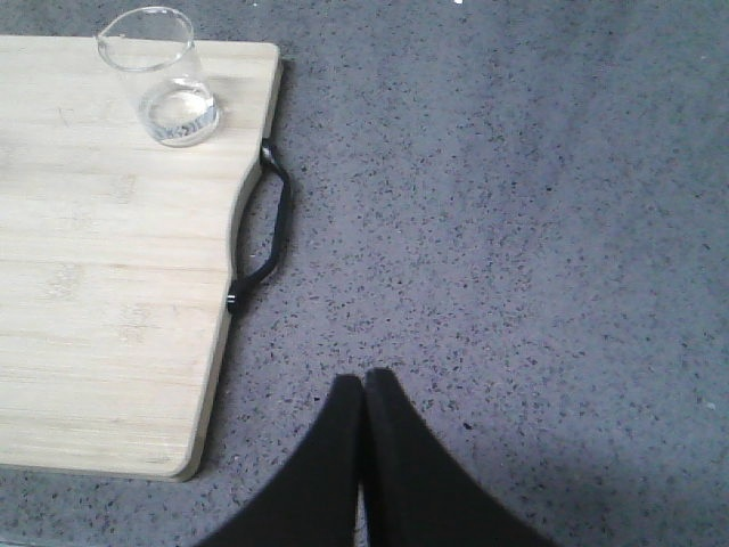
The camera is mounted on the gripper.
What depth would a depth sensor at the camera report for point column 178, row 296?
~27.9 cm
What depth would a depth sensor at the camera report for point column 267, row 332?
~28.7 cm
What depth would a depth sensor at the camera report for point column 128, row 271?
~28.8 cm
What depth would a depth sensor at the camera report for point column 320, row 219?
~32.4 cm
